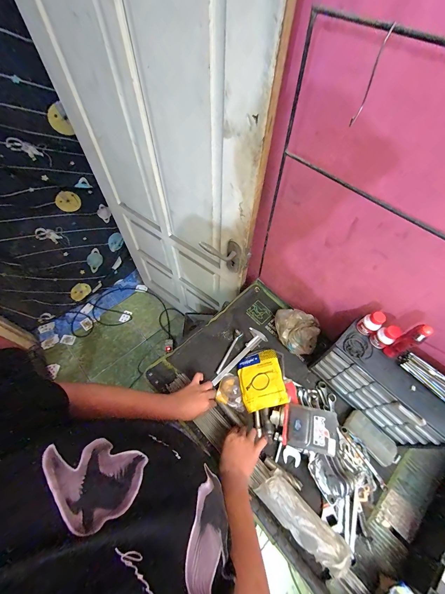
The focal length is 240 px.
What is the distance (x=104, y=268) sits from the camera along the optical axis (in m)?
1.686

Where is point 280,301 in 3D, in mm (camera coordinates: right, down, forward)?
(211, 17, 897)

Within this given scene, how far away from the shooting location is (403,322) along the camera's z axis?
0.587m

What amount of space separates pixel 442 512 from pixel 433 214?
0.667 m

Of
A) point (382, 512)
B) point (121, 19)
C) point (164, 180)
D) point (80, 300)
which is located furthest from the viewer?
point (80, 300)

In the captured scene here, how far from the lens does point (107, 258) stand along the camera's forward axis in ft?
5.448

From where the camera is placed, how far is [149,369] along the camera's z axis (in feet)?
2.425

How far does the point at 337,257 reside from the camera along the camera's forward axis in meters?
0.625

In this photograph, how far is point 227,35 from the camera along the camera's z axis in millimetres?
393

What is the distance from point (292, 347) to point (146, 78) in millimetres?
786

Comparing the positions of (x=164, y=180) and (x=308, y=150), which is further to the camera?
(x=164, y=180)

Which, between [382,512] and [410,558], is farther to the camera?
[382,512]

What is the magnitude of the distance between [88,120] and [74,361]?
4.169ft

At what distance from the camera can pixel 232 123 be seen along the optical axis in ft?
1.617

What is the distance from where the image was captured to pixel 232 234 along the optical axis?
752 mm

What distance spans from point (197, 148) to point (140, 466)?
73.6 centimetres

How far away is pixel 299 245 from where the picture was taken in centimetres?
70.9

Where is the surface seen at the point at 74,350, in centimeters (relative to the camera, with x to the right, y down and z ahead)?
(-91.9, 33.1, 151.4)

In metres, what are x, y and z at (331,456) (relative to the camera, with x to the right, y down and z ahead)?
(0.267, 0.389, 0.595)

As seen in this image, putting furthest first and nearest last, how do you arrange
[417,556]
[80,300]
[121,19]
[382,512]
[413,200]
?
[80,300] > [382,512] > [417,556] > [121,19] > [413,200]

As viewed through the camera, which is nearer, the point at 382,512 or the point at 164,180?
the point at 382,512

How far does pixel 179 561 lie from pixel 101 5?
36.56 inches

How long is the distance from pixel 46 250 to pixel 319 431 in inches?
67.44
